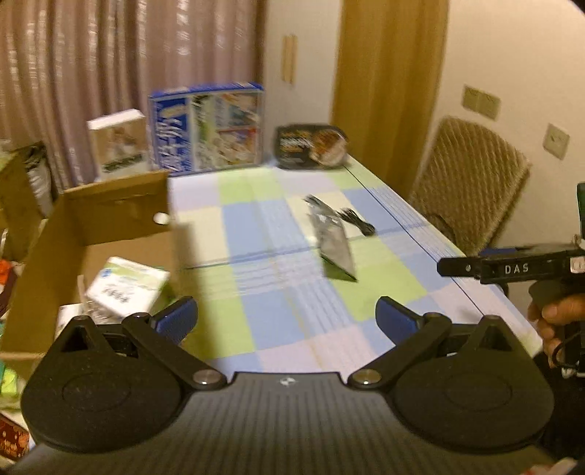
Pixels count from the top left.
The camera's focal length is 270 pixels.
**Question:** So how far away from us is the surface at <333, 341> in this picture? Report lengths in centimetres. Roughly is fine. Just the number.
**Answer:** 34

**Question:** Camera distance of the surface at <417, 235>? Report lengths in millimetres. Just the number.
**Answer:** 543

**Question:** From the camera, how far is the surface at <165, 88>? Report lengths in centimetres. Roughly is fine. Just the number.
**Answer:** 124

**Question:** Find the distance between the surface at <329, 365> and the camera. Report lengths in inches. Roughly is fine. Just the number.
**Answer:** 12

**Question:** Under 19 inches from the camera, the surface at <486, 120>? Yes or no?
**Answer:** no

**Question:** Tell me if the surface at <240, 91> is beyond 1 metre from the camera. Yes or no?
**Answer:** no

